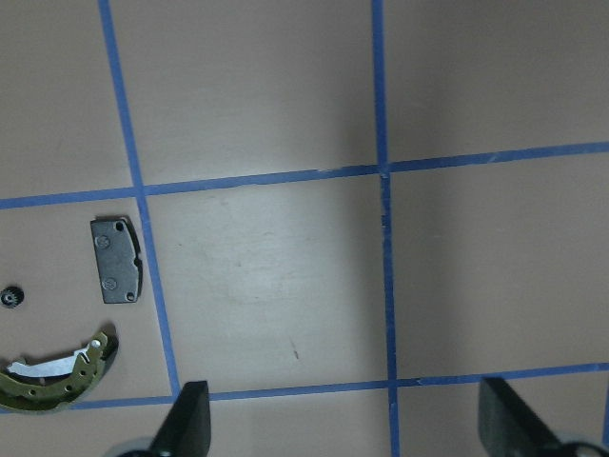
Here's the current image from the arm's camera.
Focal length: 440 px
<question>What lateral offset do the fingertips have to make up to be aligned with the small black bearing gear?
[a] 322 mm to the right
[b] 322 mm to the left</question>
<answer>[b]</answer>
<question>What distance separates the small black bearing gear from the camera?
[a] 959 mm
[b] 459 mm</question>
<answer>[b]</answer>
